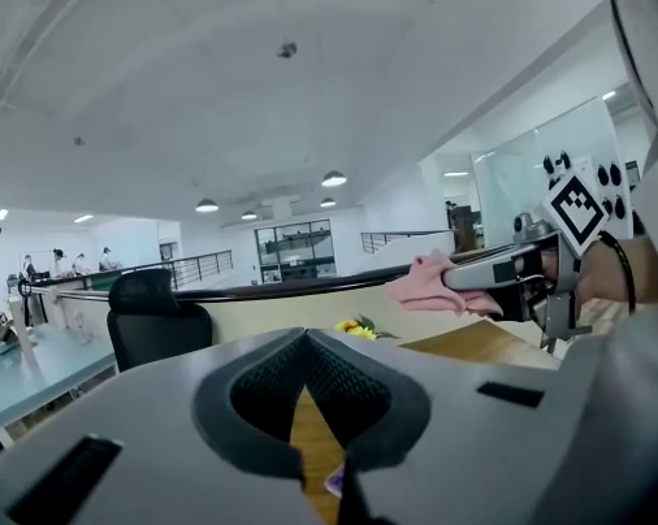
Prompt: Quick one: depth of the point at column 405, row 126?
A. 1.43 m
B. 2.87 m
Response: B

Prompt: What's the depth of the point at column 142, row 252 in this frame?
A. 1.94 m
B. 3.64 m
Response: B

Prompt: From the camera, how far is the point at column 249, row 130?
A. 5.23 m
B. 3.01 m
Response: B

Prompt: farther from camera: the point at column 321, row 160 or the point at column 131, row 126?
A. the point at column 321, row 160
B. the point at column 131, row 126
Response: A

Prompt: Which sits in front relative to the camera, the point at column 453, row 320 or the point at column 382, row 65?
A. the point at column 453, row 320
B. the point at column 382, row 65
Response: A

Prompt: distance from the point at column 142, row 252 to the point at column 382, row 65?
A. 12.78 m
B. 6.37 m
Response: B

Prompt: Next, the distance between the point at column 321, row 160 and the point at column 453, row 320.
A. 4.86 m
B. 9.38 m
Response: A

